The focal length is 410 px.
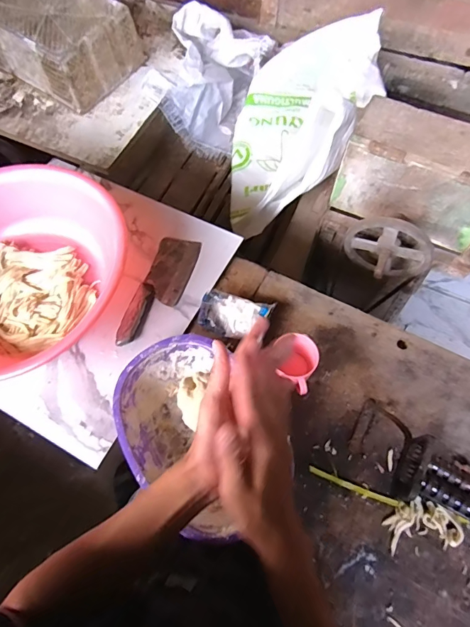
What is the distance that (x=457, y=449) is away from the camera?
665 millimetres

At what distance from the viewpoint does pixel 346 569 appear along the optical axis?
0.595 metres

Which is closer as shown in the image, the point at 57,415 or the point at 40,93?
the point at 57,415

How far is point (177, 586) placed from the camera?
1.504ft

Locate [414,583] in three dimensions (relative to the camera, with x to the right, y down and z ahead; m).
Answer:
(0.256, 0.386, 0.587)

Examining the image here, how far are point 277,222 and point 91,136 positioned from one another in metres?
0.640

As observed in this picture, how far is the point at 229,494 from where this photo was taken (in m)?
0.351

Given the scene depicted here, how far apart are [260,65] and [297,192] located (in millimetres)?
553

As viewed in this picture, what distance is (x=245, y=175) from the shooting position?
4.020 feet

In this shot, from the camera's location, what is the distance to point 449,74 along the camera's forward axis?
4.648 ft

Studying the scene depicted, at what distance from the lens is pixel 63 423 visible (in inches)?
26.72

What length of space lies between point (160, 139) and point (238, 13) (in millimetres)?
600

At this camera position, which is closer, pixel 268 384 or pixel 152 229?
pixel 268 384

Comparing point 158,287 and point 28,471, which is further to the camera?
point 28,471

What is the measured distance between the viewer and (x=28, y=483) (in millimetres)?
1463

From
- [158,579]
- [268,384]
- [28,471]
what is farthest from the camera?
[28,471]

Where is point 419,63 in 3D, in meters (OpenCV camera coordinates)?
(0.633, -0.854, 1.407)

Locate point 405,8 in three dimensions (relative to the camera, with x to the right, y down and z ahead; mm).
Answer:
(556, -998, 1345)

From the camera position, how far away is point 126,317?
74.1cm

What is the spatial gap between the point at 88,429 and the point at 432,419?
22.31 inches

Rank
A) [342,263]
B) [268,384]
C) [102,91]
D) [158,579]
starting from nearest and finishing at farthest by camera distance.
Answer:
[268,384], [158,579], [342,263], [102,91]

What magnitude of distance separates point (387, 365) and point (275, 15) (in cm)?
139.9

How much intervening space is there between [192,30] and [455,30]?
866 millimetres
